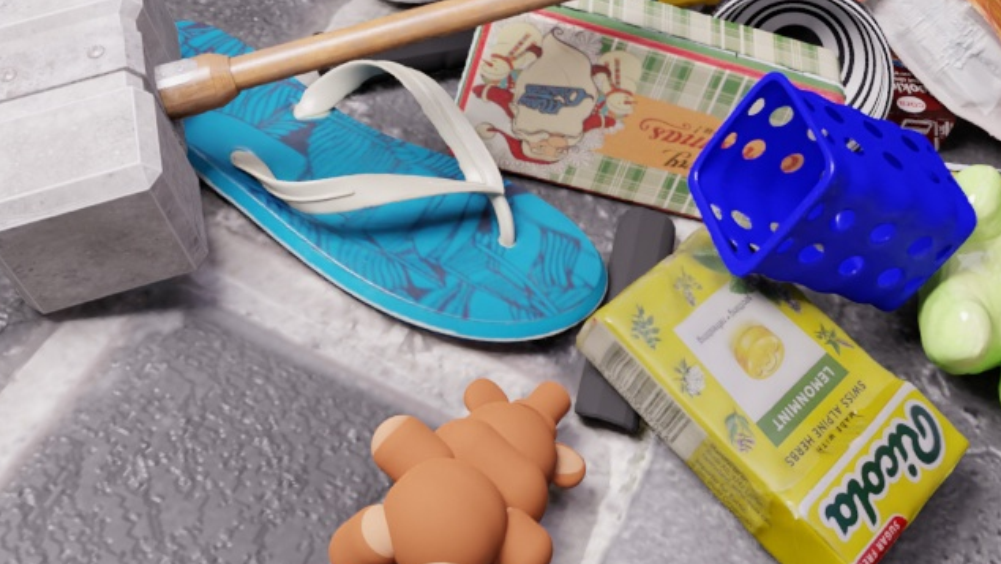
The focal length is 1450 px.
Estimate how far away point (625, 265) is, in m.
0.754
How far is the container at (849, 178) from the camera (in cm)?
76.1
